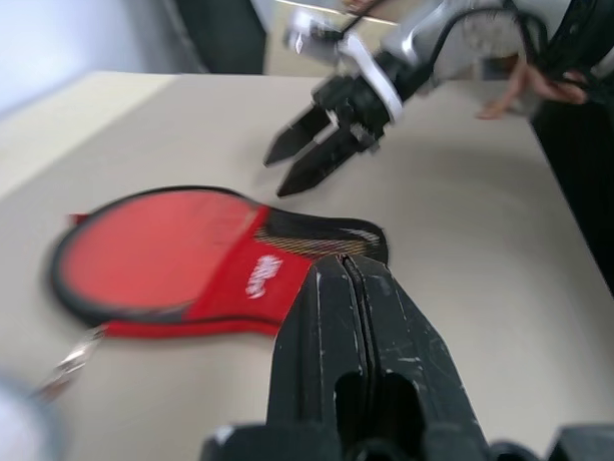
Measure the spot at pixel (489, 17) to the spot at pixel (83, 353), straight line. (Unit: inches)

14.5 inches

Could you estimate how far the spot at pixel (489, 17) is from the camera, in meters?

0.282 meters

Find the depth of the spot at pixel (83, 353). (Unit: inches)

10.4 inches

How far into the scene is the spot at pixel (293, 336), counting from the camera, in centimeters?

6.9 centimeters

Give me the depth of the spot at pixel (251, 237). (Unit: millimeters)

344 millimeters

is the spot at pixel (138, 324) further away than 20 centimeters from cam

Yes

